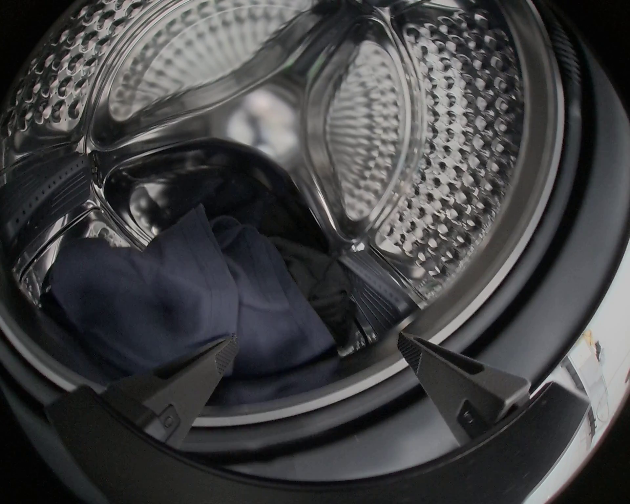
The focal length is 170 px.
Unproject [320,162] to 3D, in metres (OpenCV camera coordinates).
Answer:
(0.009, -0.114, 0.205)

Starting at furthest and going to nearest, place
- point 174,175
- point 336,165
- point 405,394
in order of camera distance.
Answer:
point 336,165
point 174,175
point 405,394

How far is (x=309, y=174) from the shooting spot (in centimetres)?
20.9

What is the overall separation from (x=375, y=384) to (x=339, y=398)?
25 mm

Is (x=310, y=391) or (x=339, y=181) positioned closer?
(x=310, y=391)

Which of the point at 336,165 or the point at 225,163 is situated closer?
the point at 225,163

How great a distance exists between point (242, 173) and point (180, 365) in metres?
0.202

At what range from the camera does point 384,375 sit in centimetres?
9.1

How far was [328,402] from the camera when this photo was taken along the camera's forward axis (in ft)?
0.273

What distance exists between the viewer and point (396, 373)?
0.294ft

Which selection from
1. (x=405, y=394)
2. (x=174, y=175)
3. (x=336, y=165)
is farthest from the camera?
(x=336, y=165)

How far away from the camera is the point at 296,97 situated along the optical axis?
147 millimetres

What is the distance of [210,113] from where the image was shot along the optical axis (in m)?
0.129

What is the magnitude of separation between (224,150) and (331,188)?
0.147 meters

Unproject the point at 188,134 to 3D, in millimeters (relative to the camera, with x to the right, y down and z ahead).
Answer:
(-134, -125, 134)

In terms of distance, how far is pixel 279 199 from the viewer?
21.7cm

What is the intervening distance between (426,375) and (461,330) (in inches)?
2.02

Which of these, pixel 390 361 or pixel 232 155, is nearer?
pixel 390 361

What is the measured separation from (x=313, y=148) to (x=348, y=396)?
24.1 centimetres

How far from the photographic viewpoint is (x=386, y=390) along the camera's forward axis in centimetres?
8.3

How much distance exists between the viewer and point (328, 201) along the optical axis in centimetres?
24.1

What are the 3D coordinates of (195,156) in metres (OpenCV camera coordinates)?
(-0.135, -0.109, 0.155)

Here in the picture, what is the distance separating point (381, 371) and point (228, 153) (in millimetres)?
249
